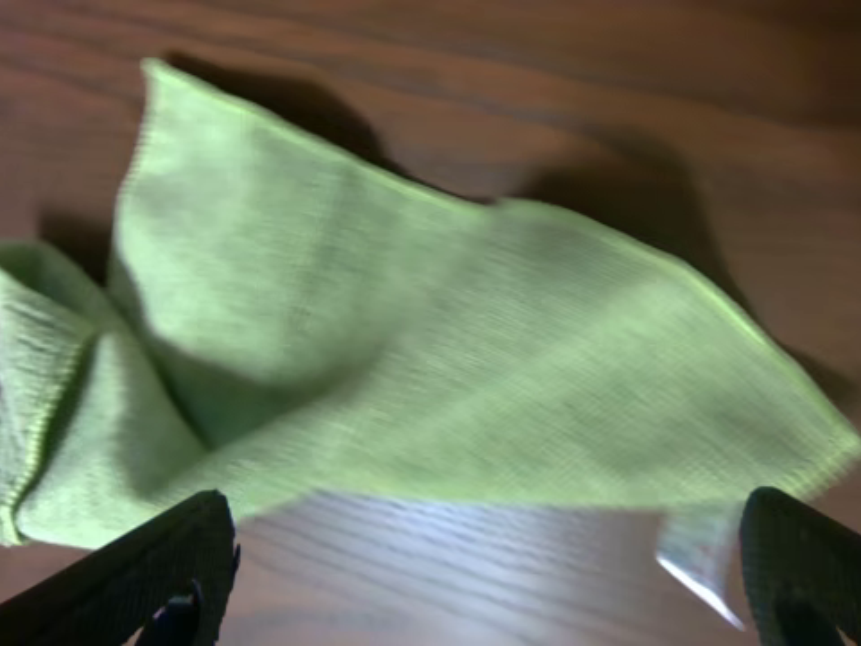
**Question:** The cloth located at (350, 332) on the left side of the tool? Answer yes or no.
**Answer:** Yes

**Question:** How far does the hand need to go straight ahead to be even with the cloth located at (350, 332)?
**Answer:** The along-axis distance from the fingertips to the cloth located at (350, 332) works out to 11.5 centimetres.

